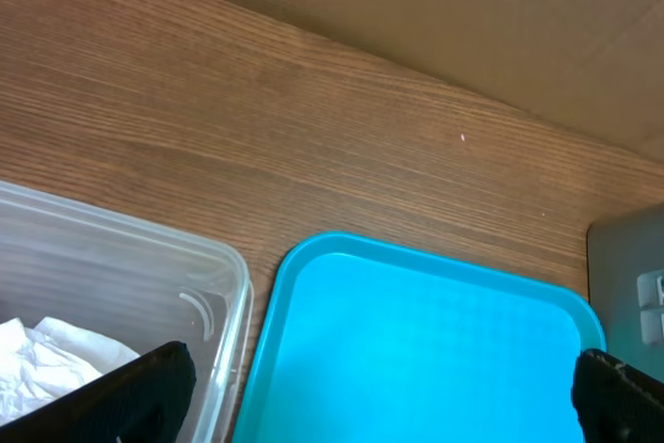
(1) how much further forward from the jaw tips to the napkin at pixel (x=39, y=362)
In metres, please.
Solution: 0.083
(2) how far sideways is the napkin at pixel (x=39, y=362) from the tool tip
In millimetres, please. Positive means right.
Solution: -180
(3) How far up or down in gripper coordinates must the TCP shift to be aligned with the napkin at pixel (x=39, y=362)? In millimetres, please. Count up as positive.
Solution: -85
